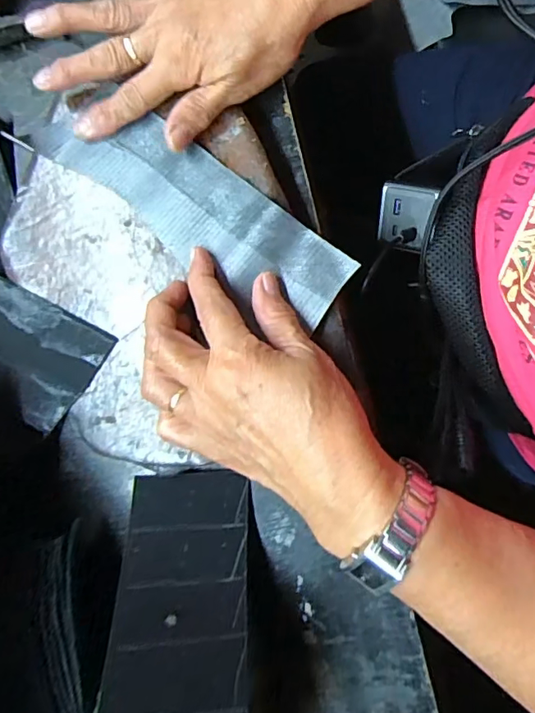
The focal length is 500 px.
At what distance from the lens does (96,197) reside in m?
0.332

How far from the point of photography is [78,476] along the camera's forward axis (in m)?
0.359

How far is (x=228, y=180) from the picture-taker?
30.9cm

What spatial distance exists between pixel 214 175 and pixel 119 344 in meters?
0.117

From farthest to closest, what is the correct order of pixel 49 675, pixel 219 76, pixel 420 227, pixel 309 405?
1. pixel 420 227
2. pixel 49 675
3. pixel 219 76
4. pixel 309 405

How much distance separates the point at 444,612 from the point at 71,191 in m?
0.317

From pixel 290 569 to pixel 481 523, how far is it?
123 millimetres

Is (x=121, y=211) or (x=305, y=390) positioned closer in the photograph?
(x=305, y=390)

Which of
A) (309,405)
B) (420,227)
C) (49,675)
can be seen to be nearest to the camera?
(309,405)

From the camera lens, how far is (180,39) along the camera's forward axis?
27.8 centimetres

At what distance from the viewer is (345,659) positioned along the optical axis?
1.081ft

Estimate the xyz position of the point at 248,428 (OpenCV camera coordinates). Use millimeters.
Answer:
(-7, 31, 270)

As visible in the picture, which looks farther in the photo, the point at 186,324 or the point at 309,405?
the point at 186,324

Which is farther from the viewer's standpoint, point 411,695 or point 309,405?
point 411,695

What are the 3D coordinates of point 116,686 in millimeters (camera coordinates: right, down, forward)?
(-62, 142, 284)

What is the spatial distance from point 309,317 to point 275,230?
5.7 cm

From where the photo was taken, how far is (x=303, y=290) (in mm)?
302

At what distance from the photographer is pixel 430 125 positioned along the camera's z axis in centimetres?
41.3

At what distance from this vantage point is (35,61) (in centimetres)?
35.8

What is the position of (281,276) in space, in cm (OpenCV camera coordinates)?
(0.9, -5.2, 30.7)

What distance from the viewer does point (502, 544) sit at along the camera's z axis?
0.837 feet

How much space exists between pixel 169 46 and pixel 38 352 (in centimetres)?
19.9

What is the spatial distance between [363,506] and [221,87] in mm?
246
